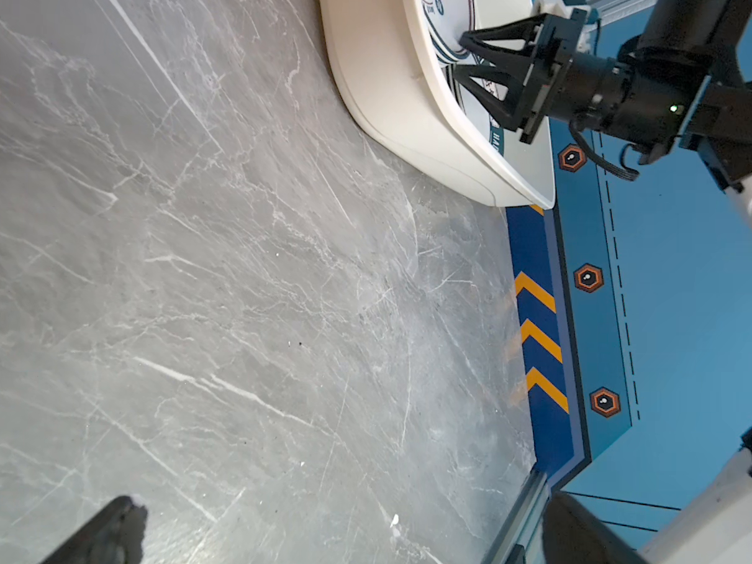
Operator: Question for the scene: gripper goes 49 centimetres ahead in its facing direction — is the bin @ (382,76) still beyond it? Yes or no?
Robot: no
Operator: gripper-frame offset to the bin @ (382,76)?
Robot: right by 3.1 centimetres / up by 7.6 centimetres / forward by 26.0 centimetres
